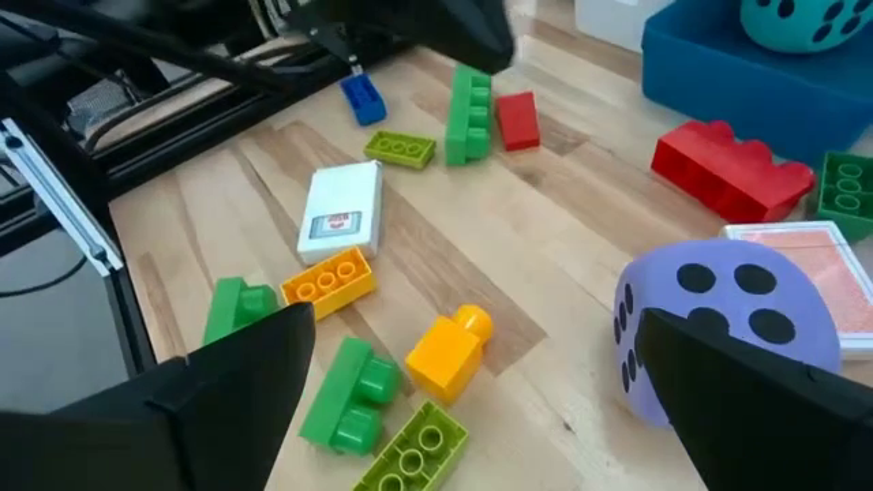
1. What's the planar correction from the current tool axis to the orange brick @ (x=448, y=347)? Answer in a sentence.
In the wrist camera view, aligning the jaws with the orange brick @ (x=448, y=347) takes a move of 0.5 cm to the left and 9.4 cm down.
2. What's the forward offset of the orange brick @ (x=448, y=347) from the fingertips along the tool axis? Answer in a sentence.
The remaining forward travel before the fingers are even with the orange brick @ (x=448, y=347) is 13.4 cm.
